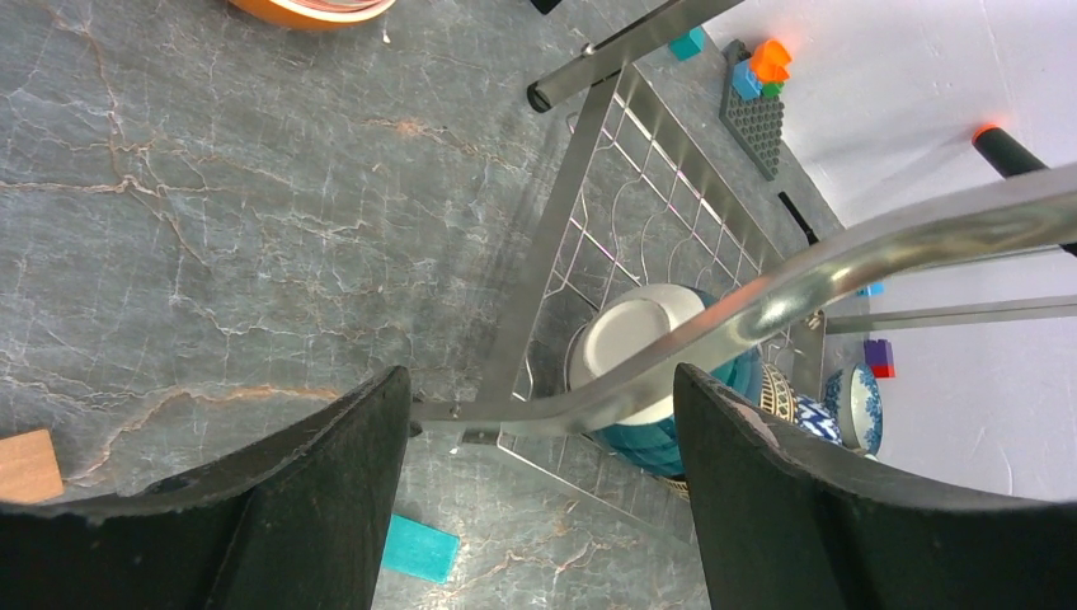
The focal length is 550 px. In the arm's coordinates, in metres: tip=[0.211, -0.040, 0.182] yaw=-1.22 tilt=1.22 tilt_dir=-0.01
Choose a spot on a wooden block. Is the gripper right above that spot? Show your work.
Wooden block: pixel (32, 483)
Going straight down, the gripper lands at: (302, 394)
Offset right in the picture ≈ -0.097 m
Offset up in the picture ≈ -0.033 m
Picture right, in the arm's axes = (cos(yaw), sin(yaw)) = (cos(-1.22), sin(-1.22)) = (0.344, -0.939)
Picture up, in the arm's axes = (-sin(yaw), cos(yaw)) = (0.939, 0.344)
Move = offset right · picture right + offset up · picture up = -0.097 · (0.344, -0.939) + (-0.033) · (0.939, 0.344) = (-0.064, 0.080) m
Target = tip + move = (0.211, -0.040) + (-0.064, 0.080) = (0.147, 0.040) m
Length of the move = √((-0.064)² + 0.080²) = 0.102 m
Lined up (within 0.02 m)? 0.102 ≥ 0.02, so no
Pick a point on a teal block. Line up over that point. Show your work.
Teal block: pixel (421, 547)
Going straight down, the gripper lands at: (302, 394)
Offset right in the picture ≈ 0.057 m
Offset up in the picture ≈ -0.078 m
Picture right, in the arm's axes = (cos(yaw), sin(yaw)) = (cos(-1.22), sin(-1.22)) = (0.344, -0.939)
Picture up, in the arm's axes = (-sin(yaw), cos(yaw)) = (0.939, 0.344)
Move = offset right · picture right + offset up · picture up = 0.057 · (0.344, -0.939) + (-0.078) · (0.939, 0.344) = (-0.054, -0.080) m
Target = tip + move = (0.211, -0.040) + (-0.054, -0.080) = (0.157, -0.120) m
Length of the move = √((-0.054)² + (-0.080)²) = 0.097 m
Lined up before the move (within 0.02 m)? 0.097 ≥ 0.02, so no
